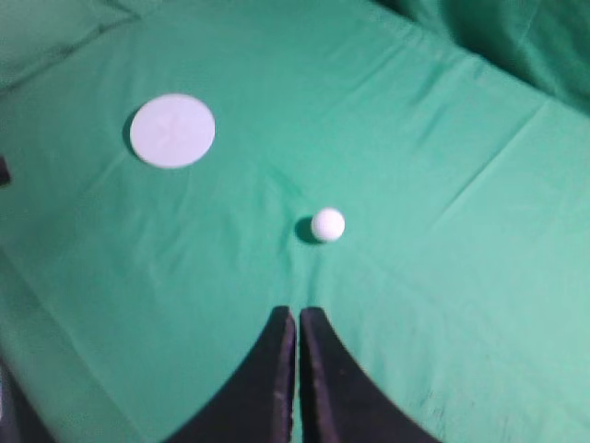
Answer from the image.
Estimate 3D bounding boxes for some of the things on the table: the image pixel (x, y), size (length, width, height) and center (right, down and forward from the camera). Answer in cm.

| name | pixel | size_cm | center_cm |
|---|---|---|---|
| white ball | [328, 224] | [4.0, 3.6, 3.6] | [4.1, 0.8, 56.1] |

